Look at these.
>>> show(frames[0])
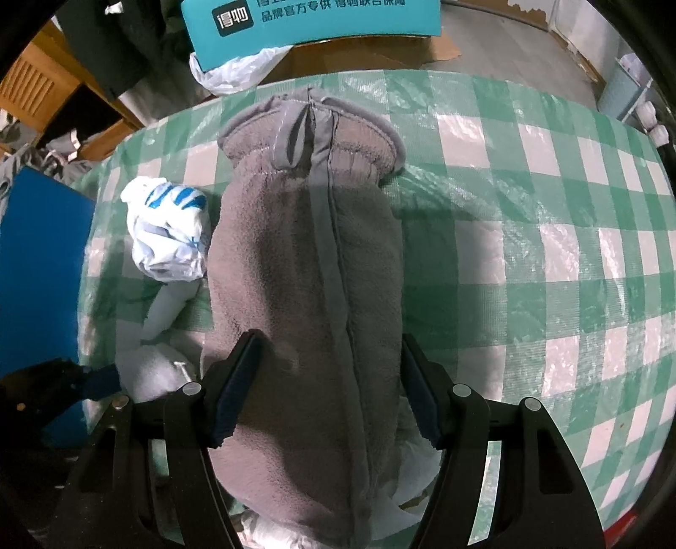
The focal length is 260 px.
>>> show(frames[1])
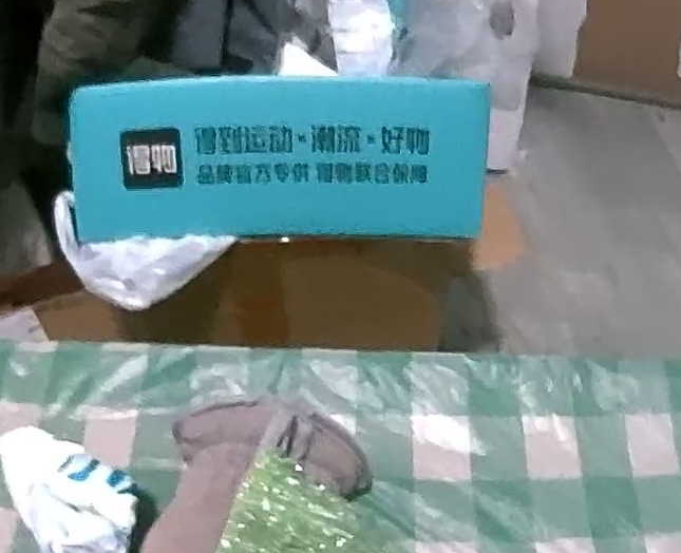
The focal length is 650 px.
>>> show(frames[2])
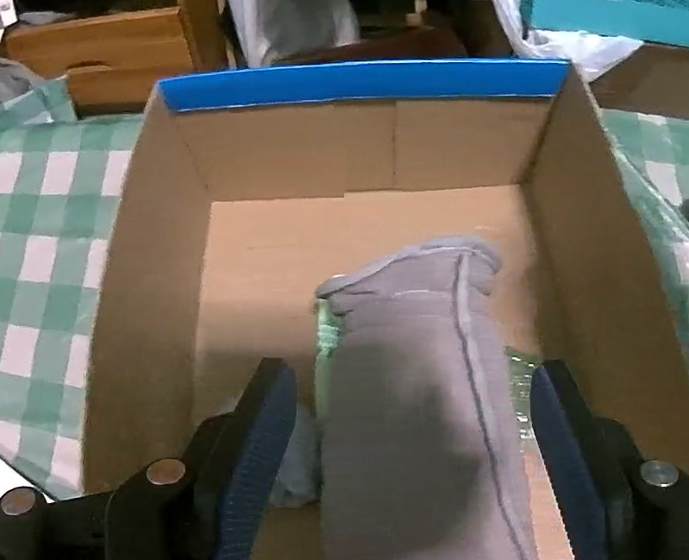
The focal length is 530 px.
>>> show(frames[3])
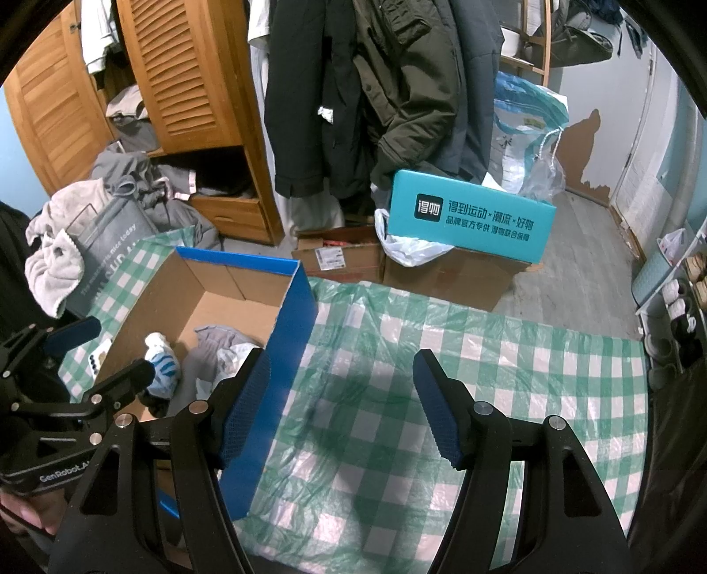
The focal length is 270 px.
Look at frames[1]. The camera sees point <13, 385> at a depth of 0.348 metres.
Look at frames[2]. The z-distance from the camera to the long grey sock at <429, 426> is 0.218 metres.
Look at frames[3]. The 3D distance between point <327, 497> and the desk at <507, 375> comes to 0.281 metres.
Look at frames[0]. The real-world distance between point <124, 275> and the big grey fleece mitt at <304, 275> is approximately 0.164 metres.
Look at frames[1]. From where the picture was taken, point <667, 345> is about 0.894 metres away.
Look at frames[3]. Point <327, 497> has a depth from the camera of 0.239 metres.
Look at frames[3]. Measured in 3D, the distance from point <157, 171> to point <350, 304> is 0.985 metres.
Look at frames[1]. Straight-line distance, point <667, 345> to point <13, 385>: 0.878 metres.
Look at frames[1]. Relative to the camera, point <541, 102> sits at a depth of 1.509 metres.
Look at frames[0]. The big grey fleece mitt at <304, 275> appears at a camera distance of 0.097 metres.
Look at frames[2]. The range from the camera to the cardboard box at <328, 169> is 0.321 metres.
